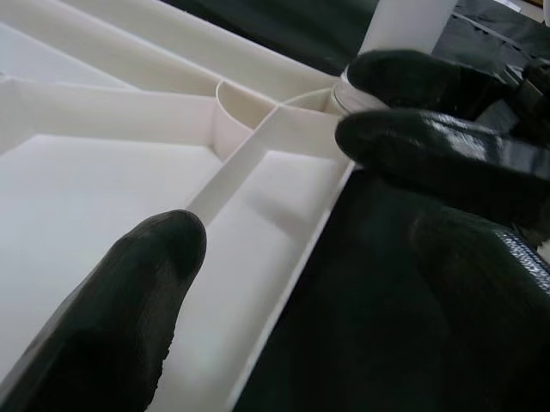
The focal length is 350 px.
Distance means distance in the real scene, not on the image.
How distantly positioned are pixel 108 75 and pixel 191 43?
0.06m

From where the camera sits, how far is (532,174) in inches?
4.09

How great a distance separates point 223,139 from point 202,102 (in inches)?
0.98

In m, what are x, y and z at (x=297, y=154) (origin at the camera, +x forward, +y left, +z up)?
(0.214, -0.011, 0.030)

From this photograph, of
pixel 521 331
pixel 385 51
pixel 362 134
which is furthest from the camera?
pixel 385 51

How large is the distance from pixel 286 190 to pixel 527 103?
0.12 meters

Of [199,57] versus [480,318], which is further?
[199,57]

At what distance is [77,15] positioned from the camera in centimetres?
23.2

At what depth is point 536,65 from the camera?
0.500 feet

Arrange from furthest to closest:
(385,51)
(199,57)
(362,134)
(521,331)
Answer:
1. (199,57)
2. (385,51)
3. (362,134)
4. (521,331)

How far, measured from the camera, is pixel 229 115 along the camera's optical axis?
210 mm

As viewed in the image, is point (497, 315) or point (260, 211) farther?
point (260, 211)

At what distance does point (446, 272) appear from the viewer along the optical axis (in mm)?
80

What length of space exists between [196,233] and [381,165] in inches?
2.61

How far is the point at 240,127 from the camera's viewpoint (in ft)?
0.66

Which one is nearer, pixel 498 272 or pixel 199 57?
pixel 498 272

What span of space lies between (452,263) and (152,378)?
0.07 metres

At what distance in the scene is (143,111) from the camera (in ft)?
0.67

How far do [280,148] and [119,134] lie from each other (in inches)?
3.77

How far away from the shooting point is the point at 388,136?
113 millimetres

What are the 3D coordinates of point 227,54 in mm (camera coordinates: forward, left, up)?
(228, 34, 97)

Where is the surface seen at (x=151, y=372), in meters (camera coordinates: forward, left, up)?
(0.070, 0.026, -0.034)

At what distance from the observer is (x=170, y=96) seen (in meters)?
0.20
